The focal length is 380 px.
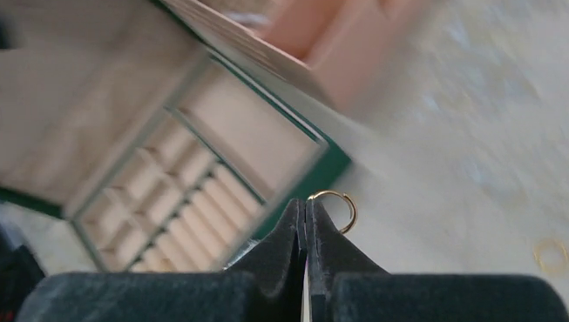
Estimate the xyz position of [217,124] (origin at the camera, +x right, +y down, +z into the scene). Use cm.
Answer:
(-6.3, -3.5, 36.5)

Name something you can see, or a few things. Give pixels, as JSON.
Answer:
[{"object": "thin gold ring", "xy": [335, 205]}]

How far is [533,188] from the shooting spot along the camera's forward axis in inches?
10.70

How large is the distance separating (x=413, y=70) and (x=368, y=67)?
42 mm

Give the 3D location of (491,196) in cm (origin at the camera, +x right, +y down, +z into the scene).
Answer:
(16.1, 2.7, 28.3)

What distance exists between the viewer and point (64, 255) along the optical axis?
0.46 meters

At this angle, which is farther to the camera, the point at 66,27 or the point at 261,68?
the point at 261,68

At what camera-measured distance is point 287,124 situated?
0.33 m

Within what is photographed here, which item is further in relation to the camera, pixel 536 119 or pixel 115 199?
pixel 115 199

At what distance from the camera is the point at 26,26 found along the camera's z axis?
0.31m

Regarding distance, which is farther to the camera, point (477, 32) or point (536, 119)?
point (477, 32)

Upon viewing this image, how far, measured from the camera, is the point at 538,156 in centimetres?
27.7

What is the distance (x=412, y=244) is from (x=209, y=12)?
0.27 metres

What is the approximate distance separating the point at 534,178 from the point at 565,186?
21 mm

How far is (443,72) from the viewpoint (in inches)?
12.97

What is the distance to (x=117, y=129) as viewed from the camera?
380mm

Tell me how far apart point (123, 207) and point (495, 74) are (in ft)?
1.18

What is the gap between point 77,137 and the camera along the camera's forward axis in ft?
1.20
